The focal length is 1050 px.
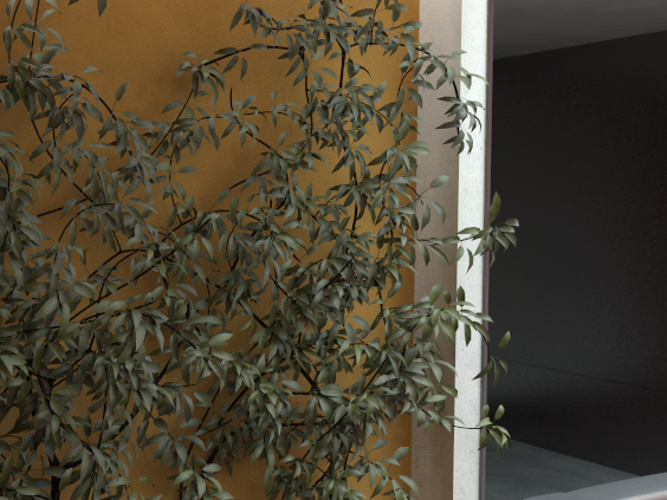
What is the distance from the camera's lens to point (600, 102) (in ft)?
24.1

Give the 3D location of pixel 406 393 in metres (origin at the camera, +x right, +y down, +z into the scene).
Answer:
(0.23, 0.45, 3.34)

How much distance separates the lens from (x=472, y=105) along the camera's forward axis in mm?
3457

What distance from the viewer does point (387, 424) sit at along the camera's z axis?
3.81m

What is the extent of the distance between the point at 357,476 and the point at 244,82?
4.38ft

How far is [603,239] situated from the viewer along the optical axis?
24.0 feet

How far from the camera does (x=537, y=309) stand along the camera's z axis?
25.9 feet

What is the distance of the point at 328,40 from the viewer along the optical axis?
3.21 metres

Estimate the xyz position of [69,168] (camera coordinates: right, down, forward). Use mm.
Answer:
(-722, -224, 2901)

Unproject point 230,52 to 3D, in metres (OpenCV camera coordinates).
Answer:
(-0.32, -0.62, 3.27)

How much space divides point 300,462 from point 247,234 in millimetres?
724

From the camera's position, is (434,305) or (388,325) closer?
(388,325)

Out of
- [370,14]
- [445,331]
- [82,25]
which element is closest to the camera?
[82,25]

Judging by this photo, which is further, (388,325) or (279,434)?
(388,325)

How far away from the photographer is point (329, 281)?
328cm

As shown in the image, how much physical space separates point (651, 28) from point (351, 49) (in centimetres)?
380

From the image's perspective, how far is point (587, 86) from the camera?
7.44 metres

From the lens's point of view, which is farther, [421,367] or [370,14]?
[370,14]

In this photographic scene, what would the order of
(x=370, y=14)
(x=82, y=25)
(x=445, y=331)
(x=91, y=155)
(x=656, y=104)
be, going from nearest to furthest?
(x=91, y=155) → (x=82, y=25) → (x=445, y=331) → (x=370, y=14) → (x=656, y=104)

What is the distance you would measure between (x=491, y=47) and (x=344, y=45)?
0.69 m

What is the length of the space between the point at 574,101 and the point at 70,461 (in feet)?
17.9

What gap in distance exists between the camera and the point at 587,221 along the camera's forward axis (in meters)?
7.46

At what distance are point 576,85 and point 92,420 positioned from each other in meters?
5.26
